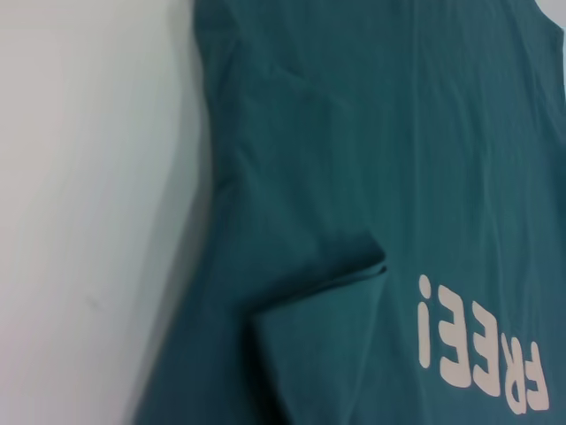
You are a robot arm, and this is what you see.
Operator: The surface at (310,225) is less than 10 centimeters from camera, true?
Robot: no
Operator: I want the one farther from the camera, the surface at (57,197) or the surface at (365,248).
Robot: the surface at (365,248)
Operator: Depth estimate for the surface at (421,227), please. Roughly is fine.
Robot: 31 centimeters
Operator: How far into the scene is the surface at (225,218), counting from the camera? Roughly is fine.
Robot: 19 centimeters
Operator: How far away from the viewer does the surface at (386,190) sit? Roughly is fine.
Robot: 29 centimeters
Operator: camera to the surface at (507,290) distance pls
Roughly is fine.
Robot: 38 centimeters
